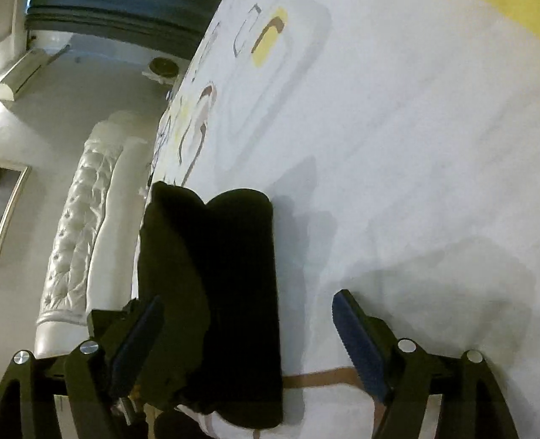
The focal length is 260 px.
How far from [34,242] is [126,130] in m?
1.103

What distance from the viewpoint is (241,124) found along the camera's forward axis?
10.61 inches

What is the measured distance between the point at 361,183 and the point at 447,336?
7.6 centimetres

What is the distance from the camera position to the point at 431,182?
0.278ft

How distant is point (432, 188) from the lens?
8.4cm

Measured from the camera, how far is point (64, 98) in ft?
5.982

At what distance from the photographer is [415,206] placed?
9.0 centimetres

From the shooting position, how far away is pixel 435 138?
0.084 meters

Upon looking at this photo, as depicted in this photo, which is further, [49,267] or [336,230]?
[49,267]

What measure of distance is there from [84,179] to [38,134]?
973 mm

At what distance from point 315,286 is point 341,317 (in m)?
0.031

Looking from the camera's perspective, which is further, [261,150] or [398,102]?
[261,150]

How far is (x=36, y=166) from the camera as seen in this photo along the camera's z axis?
4.736 ft

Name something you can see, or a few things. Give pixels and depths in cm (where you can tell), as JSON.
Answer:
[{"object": "sheet", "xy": [418, 163], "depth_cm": 9.1}, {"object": "air conditioner", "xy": [24, 75]}, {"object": "white tufted headboard", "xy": [80, 238], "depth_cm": 123.6}]

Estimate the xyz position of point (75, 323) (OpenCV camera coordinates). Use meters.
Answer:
(-0.990, 0.534, 0.976)

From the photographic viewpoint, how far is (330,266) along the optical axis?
12.5cm

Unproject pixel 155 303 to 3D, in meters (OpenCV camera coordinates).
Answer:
(-0.048, 0.035, 0.098)

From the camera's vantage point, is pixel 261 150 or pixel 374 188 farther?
pixel 261 150
